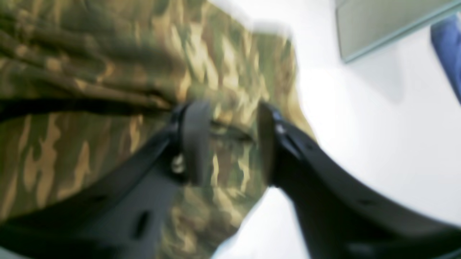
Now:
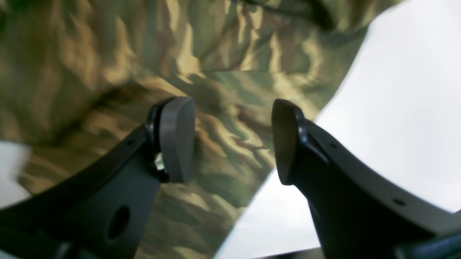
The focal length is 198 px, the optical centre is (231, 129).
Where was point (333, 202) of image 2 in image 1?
on the gripper
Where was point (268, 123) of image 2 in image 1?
[203, 224]
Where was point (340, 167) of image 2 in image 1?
on the gripper
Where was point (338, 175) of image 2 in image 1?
on the gripper
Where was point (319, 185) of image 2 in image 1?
on the gripper
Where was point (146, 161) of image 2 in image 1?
on the gripper
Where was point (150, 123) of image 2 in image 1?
on the gripper
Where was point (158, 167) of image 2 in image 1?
on the gripper
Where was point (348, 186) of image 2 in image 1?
on the gripper
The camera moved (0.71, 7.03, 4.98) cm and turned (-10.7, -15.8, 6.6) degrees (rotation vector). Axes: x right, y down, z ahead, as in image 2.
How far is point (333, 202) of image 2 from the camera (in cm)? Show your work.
In image 1: it moves with the camera, so can't triangulate
Depth: about 6.7 cm
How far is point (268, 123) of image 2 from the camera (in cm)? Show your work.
In image 1: (203, 224)
Lens distortion: small
Corrected for the turn = (203, 224) rotated by (10.7, 15.8, -6.6) degrees = (266, 181)
Shift in y = 181 - 123 = 58 px
Pixels from centre = 181 - 129 = 52 px
Depth = (focal length * move down - pixels from centre * move ahead) / shift = (198 * 7.03 - 52 * 4.98) / 58 = (1391.94 - 258.96) / 58 = 1132.98 / 58 = 19.5 cm
